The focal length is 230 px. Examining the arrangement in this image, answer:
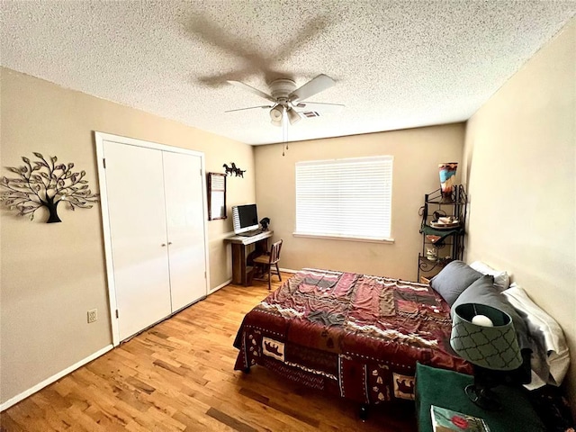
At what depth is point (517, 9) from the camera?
1.18m

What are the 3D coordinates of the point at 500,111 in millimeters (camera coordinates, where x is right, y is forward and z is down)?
(1884, 2057, -928)

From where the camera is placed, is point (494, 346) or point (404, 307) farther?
point (404, 307)

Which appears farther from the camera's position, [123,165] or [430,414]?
[123,165]

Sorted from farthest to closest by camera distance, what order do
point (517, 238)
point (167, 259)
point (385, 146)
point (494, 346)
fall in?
point (385, 146), point (167, 259), point (517, 238), point (494, 346)

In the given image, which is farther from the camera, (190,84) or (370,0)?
(190,84)

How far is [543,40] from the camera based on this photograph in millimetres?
1433

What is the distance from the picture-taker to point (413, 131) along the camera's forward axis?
3.40 m

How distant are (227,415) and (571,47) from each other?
9.88 feet

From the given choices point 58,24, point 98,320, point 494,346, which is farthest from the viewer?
point 98,320

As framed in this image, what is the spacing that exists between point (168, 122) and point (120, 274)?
6.00 ft

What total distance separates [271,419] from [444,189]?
3.08 m

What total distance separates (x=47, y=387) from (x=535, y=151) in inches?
157

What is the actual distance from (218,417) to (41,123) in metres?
2.57

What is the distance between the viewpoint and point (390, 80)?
1.93 meters

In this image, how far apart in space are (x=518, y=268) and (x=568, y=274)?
542 millimetres

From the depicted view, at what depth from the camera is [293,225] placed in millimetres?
4367

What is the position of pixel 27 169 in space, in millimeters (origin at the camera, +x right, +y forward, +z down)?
(-1958, 1746, -348)

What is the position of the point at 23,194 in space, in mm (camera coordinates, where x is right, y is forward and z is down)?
(-1972, 1734, -158)

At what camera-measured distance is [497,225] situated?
2.06 m

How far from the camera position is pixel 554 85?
1366 millimetres

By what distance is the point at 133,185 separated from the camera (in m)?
2.48

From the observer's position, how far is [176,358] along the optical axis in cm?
218
